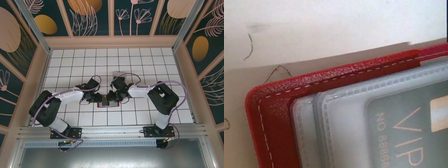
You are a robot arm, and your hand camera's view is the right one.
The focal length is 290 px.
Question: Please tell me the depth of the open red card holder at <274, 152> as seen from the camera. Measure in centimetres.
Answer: 7.8cm

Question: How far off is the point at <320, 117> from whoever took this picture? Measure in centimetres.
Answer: 8.0cm

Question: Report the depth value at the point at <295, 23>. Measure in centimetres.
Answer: 8.4cm

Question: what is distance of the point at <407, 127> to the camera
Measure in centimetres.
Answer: 9.3cm

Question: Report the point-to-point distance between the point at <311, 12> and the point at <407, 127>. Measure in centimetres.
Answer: 4.6cm

